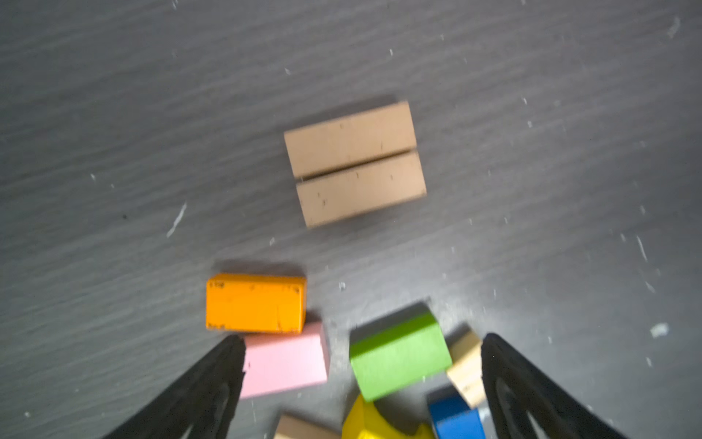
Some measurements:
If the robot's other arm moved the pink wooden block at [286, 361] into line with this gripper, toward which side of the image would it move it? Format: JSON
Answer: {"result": "right"}
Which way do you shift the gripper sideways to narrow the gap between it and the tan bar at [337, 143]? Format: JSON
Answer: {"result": "left"}
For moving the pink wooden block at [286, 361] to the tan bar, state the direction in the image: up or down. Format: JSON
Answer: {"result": "up"}
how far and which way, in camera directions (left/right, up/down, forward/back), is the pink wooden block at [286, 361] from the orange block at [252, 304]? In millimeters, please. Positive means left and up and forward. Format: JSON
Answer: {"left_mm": -20, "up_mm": -34, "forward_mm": 2}
